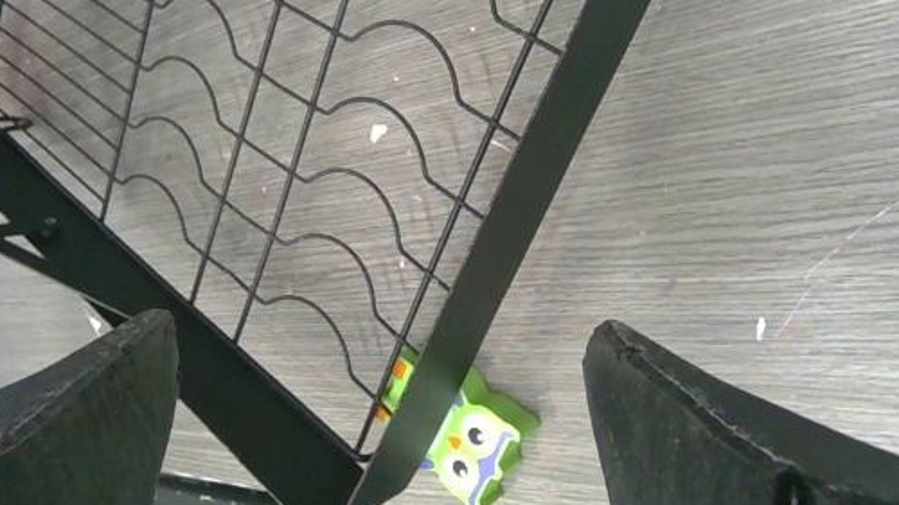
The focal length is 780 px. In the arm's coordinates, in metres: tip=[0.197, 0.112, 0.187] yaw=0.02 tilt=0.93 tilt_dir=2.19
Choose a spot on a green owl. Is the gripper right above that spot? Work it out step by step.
Green owl: pixel (475, 450)
Going straight down, the gripper lands at: (673, 229)
Error right in the picture ≈ -0.075 m
Error up in the picture ≈ -0.102 m
Picture right, in the arm's axes = (cos(yaw), sin(yaw)) = (cos(0.02), sin(0.02)) = (1.000, 0.020)
Picture up, in the arm's axes = (-sin(yaw), cos(yaw)) = (-0.020, 1.000)
Move = error right × picture right + error up × picture up = -0.075 × (1.000, 0.020) + (-0.102) × (-0.020, 1.000) = (-0.073, -0.103) m
Goal = tip + move = (0.197, 0.112) + (-0.073, -0.103) = (0.124, 0.009) m
Distance to move = √((-0.073)² + (-0.103)²) = 0.126 m
Lined up (within 0.02 m)? 0.126 ≥ 0.02, so no
